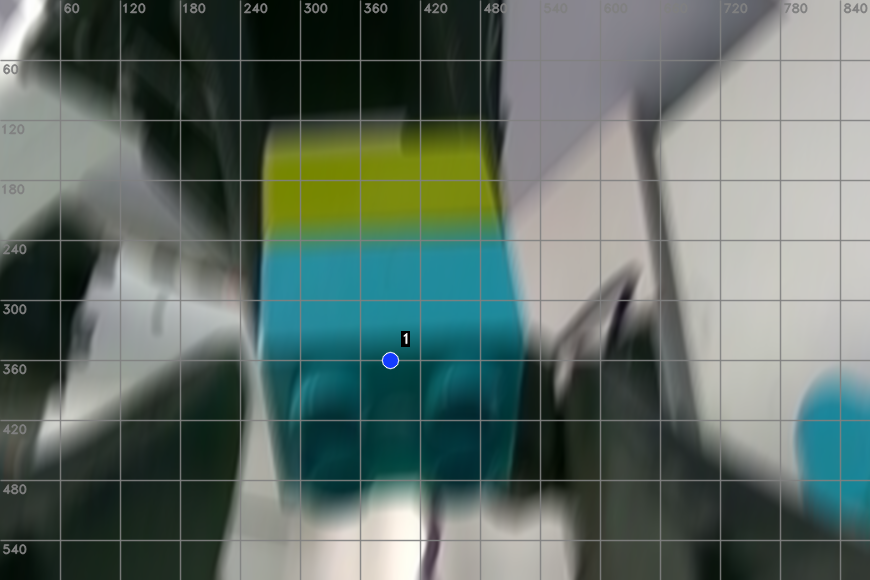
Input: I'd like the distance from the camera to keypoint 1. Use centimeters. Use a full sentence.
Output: As far as I can tell, keypoint 1 is 12.0 centimeters from the camera.
